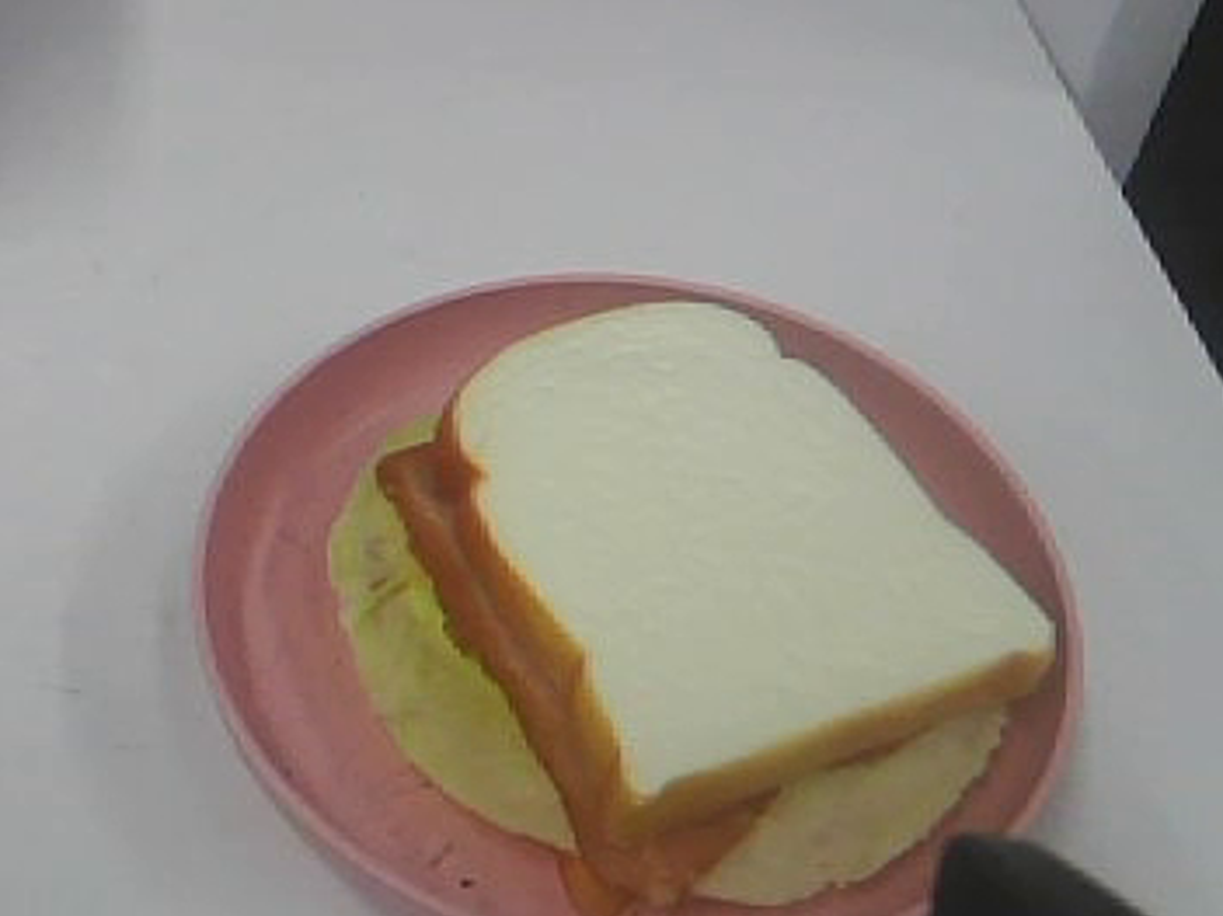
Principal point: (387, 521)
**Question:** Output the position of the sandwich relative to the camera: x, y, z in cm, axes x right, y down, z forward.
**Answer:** (6.6, 1.3, 38.9)

